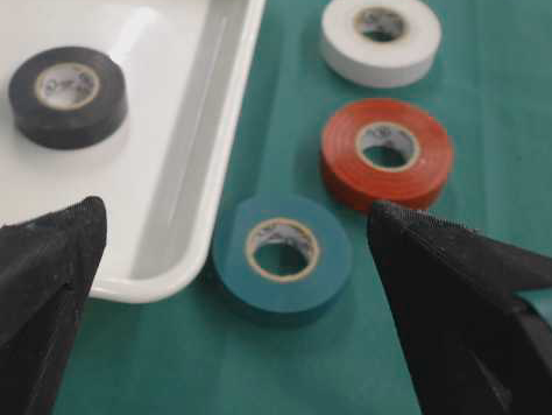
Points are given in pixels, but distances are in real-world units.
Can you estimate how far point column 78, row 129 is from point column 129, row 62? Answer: Approx. 3.1 inches.
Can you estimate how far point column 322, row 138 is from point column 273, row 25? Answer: Approx. 4.0 inches.
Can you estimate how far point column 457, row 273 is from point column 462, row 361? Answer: Approx. 0.8 inches.
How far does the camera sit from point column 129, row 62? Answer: Approx. 18.2 inches.
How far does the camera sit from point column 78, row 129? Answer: Approx. 15.8 inches.
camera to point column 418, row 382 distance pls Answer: Approx. 5.5 inches.
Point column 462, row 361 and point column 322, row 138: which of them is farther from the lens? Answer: Point column 322, row 138.
